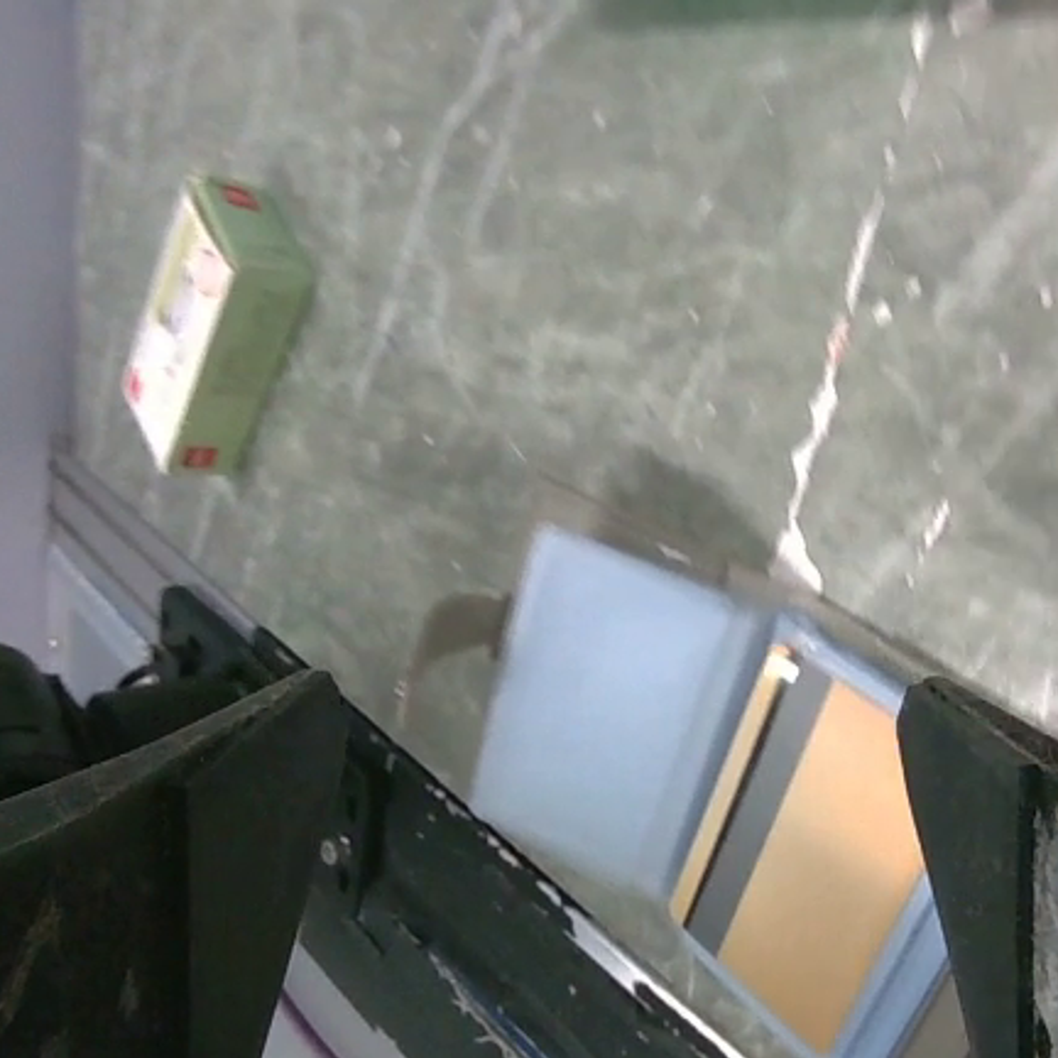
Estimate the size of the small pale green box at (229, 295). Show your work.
Physical size ≈ 12.2 cm
Endpoints: (171, 471), (264, 192)
Size in pixels = √((264 − 171)² + (471 − 192)²) = 294 px
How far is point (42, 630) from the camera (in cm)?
62.8
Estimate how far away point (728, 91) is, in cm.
23.2
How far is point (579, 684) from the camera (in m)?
0.248
